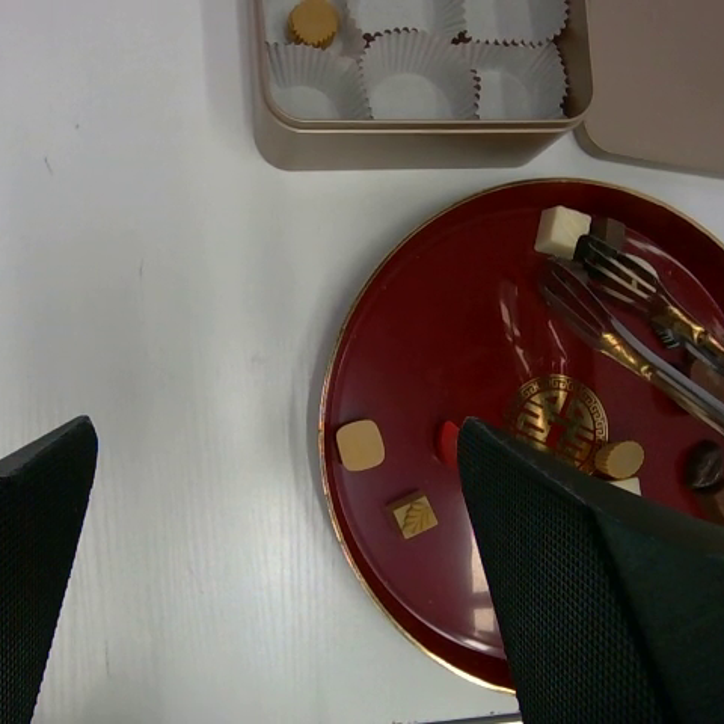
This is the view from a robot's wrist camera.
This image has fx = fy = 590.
width across the tan square at (359, 444) = 2.5 cm
camera depth of the round red plate = 35.7 cm
the tan square at (359, 444) distance to camera = 33.7 cm
